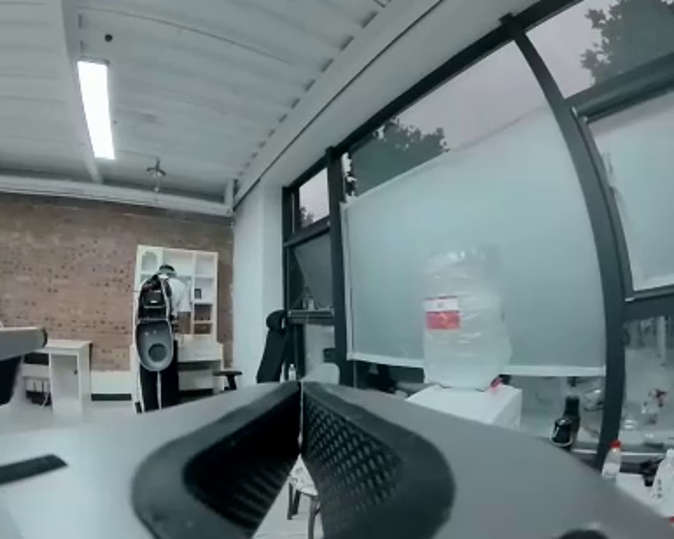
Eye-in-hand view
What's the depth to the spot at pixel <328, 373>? 1.68 meters
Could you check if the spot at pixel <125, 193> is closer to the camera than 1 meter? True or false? false
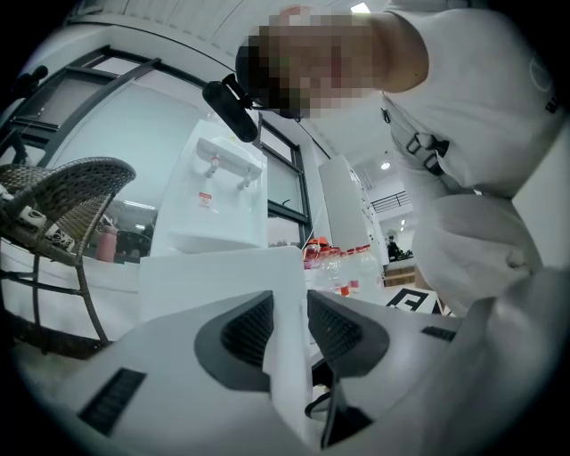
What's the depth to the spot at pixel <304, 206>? 1.82 meters
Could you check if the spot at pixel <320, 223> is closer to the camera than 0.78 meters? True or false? false
